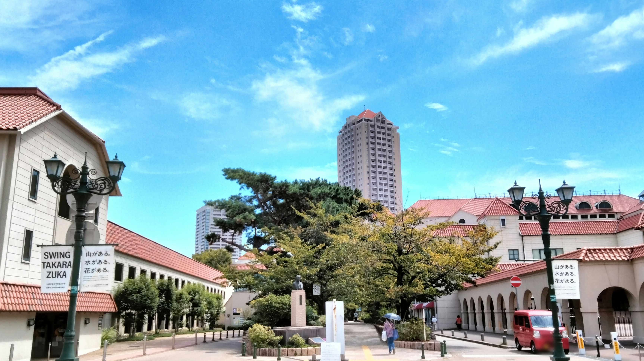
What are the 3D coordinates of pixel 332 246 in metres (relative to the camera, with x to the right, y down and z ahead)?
(0.73, 4.63, 34.90)

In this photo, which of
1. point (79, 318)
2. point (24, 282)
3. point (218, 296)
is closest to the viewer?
point (24, 282)

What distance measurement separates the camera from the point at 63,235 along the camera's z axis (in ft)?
83.2

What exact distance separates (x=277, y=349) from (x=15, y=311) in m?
11.0

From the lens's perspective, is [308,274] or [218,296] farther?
[218,296]

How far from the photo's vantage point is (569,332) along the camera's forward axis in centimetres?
2960

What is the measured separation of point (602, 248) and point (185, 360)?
904 inches

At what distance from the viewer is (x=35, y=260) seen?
74.8 ft

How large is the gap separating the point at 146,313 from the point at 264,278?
920 centimetres

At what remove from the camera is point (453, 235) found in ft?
101

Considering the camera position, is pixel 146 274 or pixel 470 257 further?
pixel 146 274

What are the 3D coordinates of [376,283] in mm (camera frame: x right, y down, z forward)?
(3111, 5909, 28714)

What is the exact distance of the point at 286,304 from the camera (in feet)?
97.2

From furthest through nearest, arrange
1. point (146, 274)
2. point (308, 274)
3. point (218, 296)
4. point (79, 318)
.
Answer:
point (218, 296) > point (146, 274) > point (308, 274) > point (79, 318)

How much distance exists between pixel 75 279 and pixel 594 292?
2587 cm

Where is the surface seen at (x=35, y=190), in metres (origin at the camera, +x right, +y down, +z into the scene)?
(-13.12, 0.47, 23.29)

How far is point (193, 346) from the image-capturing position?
102 feet

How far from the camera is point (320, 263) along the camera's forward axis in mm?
34061

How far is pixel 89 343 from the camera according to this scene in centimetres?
2760

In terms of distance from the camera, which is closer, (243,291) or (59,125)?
(59,125)

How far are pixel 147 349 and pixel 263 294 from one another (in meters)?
8.29

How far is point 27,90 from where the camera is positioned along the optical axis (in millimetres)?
25547

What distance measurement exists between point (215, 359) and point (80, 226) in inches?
509
